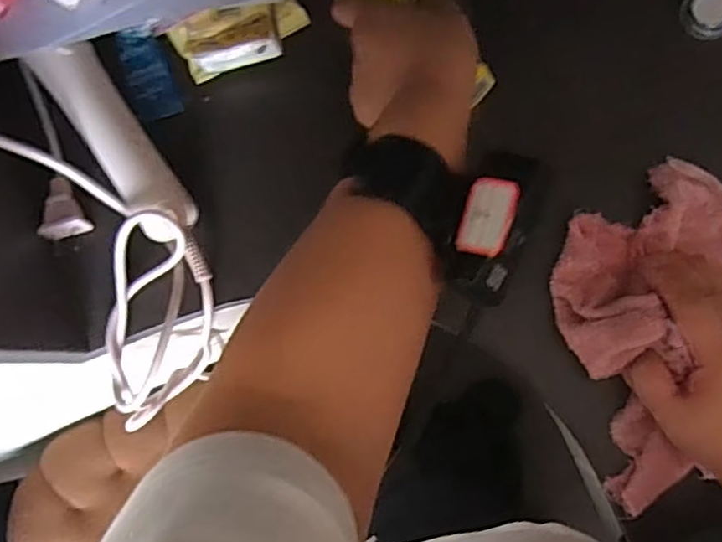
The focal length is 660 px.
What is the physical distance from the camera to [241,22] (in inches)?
17.27

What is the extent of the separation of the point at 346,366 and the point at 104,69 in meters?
0.299

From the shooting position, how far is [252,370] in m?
0.266

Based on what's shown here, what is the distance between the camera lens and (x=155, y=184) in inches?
17.17

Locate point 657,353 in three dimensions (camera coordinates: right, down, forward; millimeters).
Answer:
(173, 48, 375)

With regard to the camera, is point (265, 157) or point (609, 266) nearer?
point (609, 266)

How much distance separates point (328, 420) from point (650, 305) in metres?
0.217

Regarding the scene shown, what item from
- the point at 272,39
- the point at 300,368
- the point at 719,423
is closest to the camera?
the point at 300,368

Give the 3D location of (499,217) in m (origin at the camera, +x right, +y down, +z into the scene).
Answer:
(0.064, -0.025, 0.299)

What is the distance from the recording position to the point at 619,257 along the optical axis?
1.312 feet

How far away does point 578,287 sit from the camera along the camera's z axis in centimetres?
39.9

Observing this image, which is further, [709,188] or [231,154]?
[231,154]

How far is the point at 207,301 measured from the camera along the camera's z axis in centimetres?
43.6

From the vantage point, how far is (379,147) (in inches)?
12.68

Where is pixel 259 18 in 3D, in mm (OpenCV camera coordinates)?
(-65, -165, 436)

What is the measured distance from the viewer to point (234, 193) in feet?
1.499

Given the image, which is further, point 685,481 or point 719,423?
point 685,481

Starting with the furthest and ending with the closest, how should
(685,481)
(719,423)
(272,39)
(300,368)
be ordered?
(272,39) > (685,481) > (719,423) > (300,368)

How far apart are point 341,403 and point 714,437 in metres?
0.223

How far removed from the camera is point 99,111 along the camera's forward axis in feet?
1.447

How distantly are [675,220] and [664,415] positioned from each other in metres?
0.120

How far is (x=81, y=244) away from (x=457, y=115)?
26.6 cm

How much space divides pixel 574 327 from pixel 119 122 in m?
0.317
